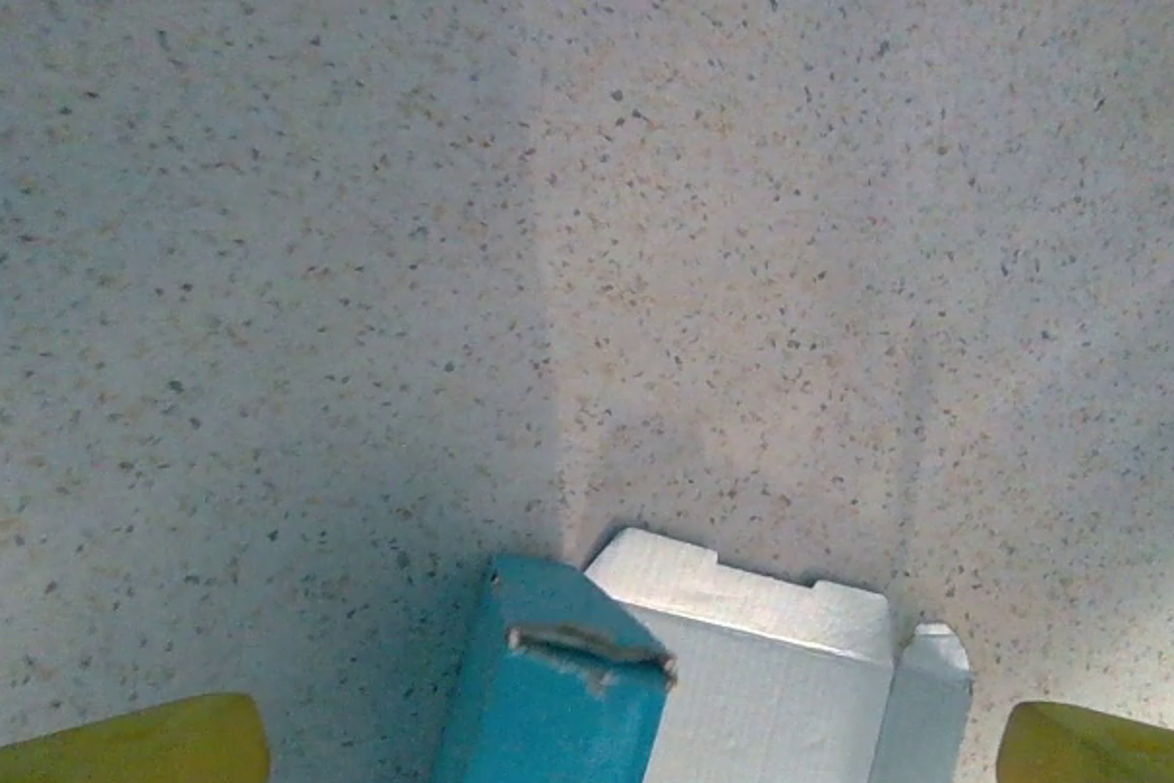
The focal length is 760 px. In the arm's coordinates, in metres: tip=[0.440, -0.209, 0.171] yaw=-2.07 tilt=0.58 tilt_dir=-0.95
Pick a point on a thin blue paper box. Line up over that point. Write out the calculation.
Thin blue paper box: at (565, 677)
Going straight down, the gripper lands at: (589, 693)
Error right in the picture ≈ -0.004 m
Error up in the picture ≈ 0.003 m
Picture right, in the arm's axes = (cos(yaw), sin(yaw)) = (cos(-2.07), sin(-2.07)) = (-0.479, -0.878)
Picture up, in the arm's axes = (-sin(yaw), cos(yaw)) = (0.878, -0.479)
Move = error right × picture right + error up × picture up = -0.004 × (-0.479, -0.878) + 0.003 × (0.878, -0.479) = (0.005, 0.002) m
Target = tip + move = (0.440, -0.209) + (0.005, 0.002) = (0.445, -0.207) m
Length of the move = √(0.005² + 0.002²) = 0.005 m
Lined up before the move (within 0.02 m)? 0.005 < 0.02, so yes
